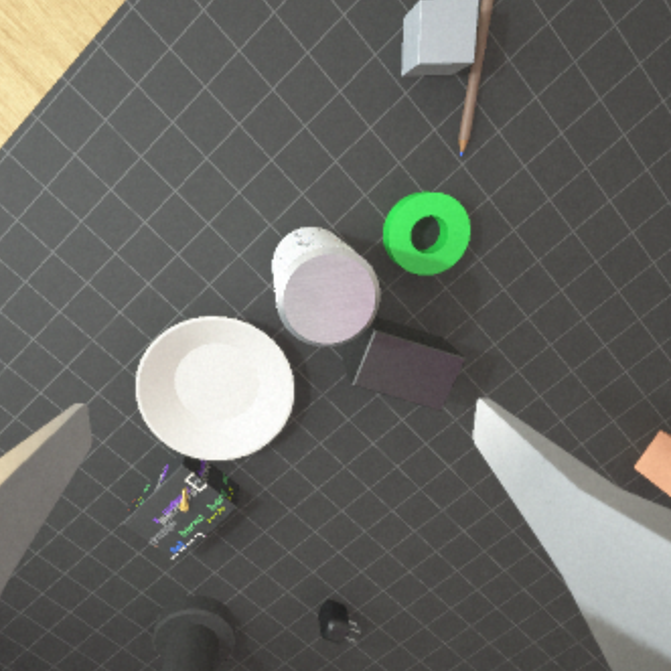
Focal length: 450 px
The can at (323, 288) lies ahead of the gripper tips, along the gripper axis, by 0.17 m.
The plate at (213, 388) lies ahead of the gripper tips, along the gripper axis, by 0.29 m.
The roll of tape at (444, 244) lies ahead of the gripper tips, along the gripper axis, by 0.28 m.
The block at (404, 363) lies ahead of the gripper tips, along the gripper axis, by 0.24 m.
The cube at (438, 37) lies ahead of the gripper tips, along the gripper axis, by 0.25 m.
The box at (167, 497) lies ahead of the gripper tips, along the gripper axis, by 0.25 m.
